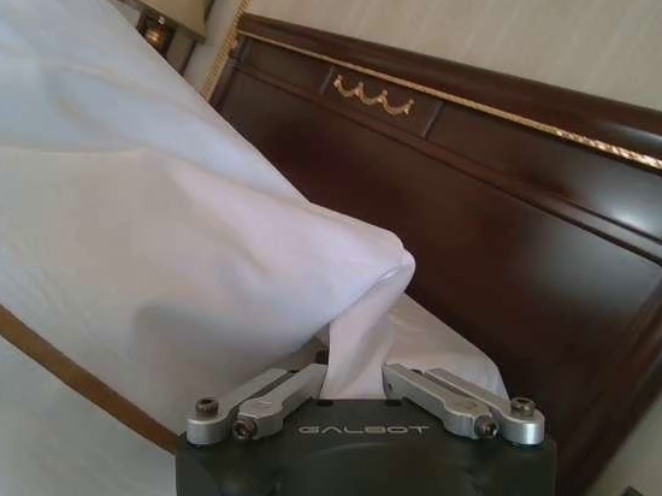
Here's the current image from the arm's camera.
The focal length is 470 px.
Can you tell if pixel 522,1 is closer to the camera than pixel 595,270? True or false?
false
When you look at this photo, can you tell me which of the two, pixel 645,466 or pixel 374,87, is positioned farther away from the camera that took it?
pixel 374,87
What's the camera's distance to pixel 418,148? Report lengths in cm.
103.8 centimeters
